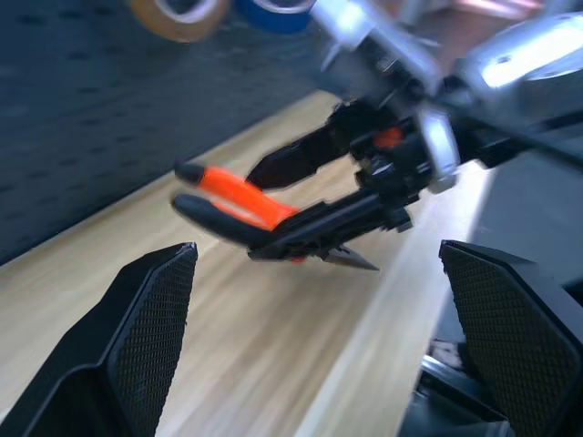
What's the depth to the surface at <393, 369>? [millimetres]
Around 257 millimetres.

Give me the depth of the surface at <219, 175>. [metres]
Around 0.219 metres.

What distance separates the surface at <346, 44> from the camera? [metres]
Around 0.139 metres.

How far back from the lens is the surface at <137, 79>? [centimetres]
Around 27.6 centimetres.

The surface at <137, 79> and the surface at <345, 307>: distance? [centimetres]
Around 24.3 centimetres.

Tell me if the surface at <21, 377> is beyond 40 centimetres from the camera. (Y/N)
N.

